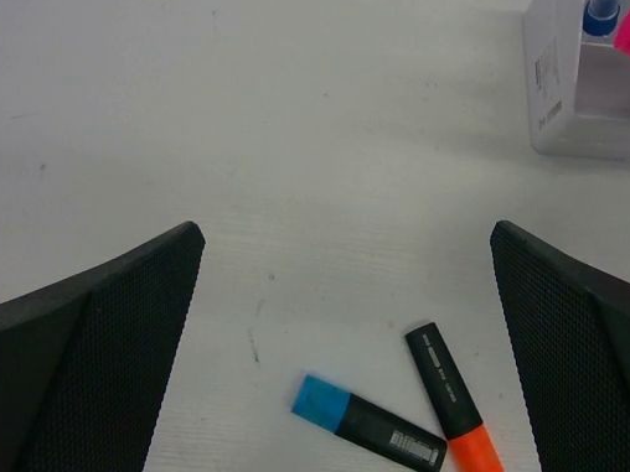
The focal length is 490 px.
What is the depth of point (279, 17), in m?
0.423
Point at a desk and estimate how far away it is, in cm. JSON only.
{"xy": [273, 65], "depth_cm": 40.7}
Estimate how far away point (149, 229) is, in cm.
35.4
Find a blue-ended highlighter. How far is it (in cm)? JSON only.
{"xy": [366, 421], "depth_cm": 31.2}
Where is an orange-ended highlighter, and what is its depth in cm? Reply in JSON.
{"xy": [453, 398], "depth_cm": 32.2}
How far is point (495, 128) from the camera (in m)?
0.408
